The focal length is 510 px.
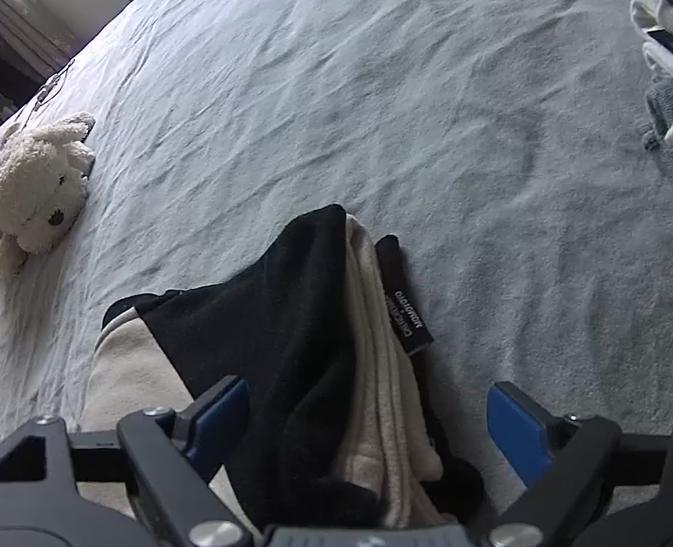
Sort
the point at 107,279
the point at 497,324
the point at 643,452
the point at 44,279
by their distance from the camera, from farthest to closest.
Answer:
1. the point at 44,279
2. the point at 107,279
3. the point at 497,324
4. the point at 643,452

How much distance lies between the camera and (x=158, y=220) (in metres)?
0.42

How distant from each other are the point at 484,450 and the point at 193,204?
0.982 feet

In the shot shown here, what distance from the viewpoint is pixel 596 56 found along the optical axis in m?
0.23

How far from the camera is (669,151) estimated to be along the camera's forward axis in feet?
0.55

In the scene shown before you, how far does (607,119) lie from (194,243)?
0.28 meters

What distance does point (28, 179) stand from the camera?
502 mm

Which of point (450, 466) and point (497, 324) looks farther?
point (497, 324)

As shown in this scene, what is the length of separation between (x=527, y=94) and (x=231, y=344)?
7.71 inches

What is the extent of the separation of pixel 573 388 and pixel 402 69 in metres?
0.24

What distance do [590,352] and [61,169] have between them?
22.99 inches

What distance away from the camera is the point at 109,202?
50.1 cm

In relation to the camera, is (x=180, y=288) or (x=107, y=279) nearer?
(x=180, y=288)

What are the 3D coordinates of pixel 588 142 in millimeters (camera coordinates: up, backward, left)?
(61, -213, -117)

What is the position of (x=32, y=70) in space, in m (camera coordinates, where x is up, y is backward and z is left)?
(1.031, -2.159, 1.591)

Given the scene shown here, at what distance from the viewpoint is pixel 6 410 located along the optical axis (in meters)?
0.42

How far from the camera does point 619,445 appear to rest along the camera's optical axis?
0.256 feet

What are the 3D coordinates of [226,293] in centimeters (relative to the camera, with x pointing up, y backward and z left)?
(-1.0, -24.5, 5.3)

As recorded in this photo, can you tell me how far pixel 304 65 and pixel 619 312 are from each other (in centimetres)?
33.1

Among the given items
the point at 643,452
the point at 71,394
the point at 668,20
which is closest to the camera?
the point at 643,452

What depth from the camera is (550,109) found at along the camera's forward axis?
0.24 metres

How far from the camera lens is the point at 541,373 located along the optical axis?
17.5 centimetres

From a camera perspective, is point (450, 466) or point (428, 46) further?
point (428, 46)
